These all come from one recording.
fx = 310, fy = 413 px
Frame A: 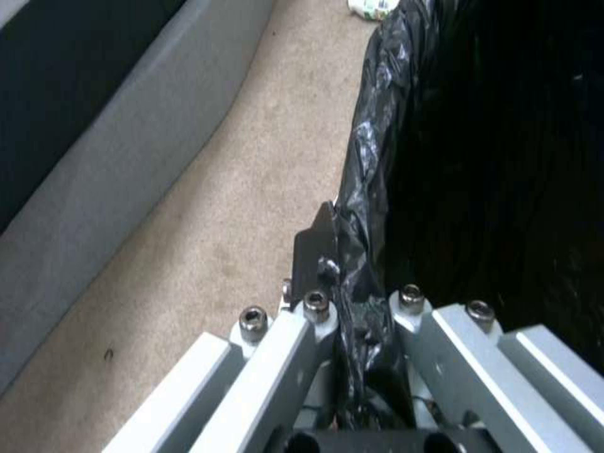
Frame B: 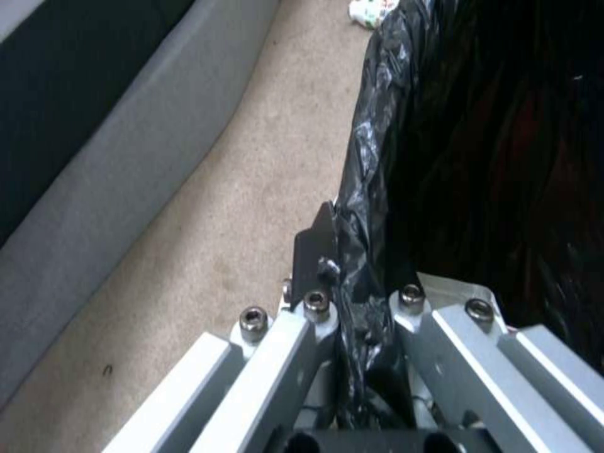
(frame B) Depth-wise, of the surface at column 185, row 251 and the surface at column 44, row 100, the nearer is the surface at column 44, row 100.
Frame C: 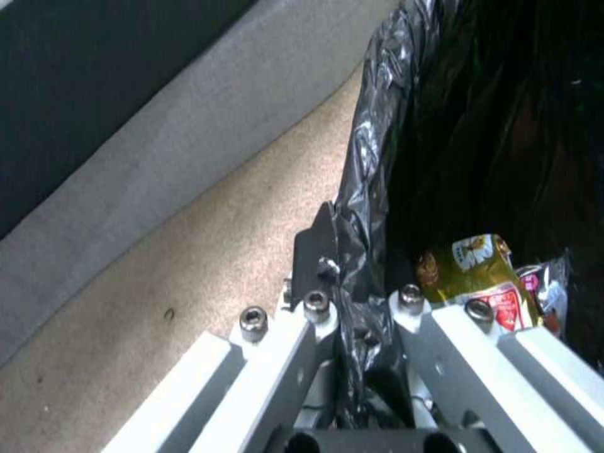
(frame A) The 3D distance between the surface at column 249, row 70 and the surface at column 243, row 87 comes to 54 millimeters.
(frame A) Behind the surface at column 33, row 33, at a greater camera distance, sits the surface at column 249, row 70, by 417 millimeters.
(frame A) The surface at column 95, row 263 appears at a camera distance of 605 millimeters.
